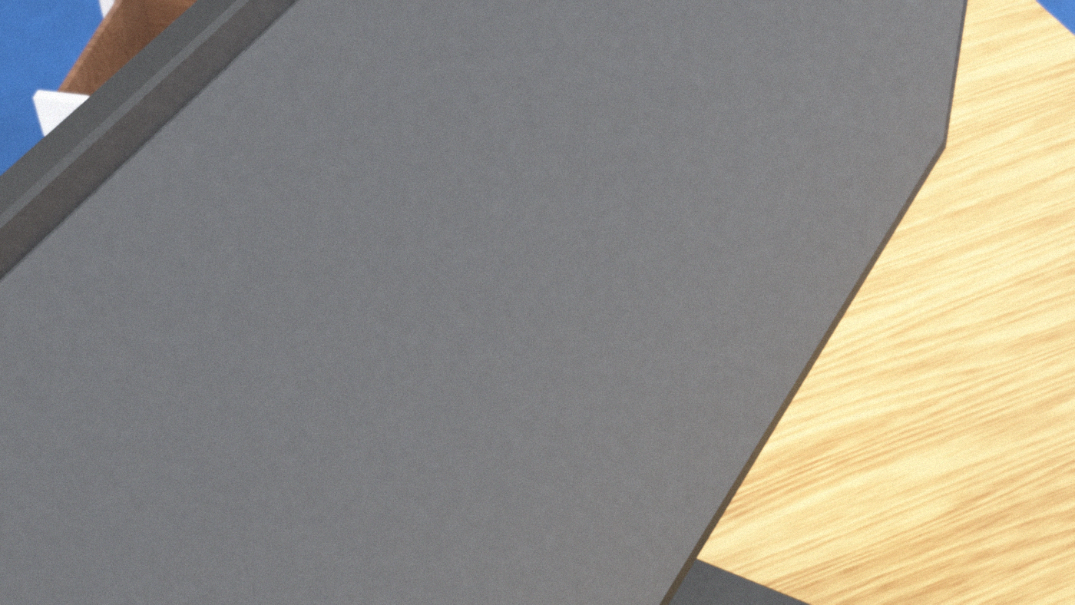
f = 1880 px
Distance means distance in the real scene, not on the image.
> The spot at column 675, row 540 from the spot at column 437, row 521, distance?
22 cm
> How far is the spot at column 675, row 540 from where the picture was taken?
66 cm
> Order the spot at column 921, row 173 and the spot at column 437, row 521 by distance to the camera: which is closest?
The spot at column 437, row 521
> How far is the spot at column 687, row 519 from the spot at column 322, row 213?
34 cm
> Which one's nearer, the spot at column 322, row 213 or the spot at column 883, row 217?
The spot at column 322, row 213
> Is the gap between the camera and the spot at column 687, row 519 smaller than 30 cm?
No
